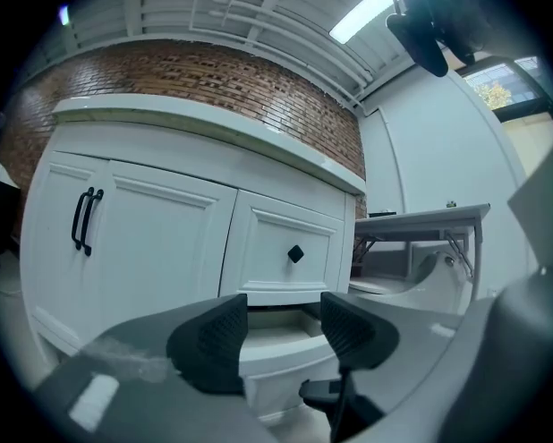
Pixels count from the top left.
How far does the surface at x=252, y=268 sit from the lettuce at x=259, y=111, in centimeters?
I'd need a view that shows the lettuce, and this one doesn't.

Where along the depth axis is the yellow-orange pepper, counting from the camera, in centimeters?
This photo doesn't show any yellow-orange pepper.

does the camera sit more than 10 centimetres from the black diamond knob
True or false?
true

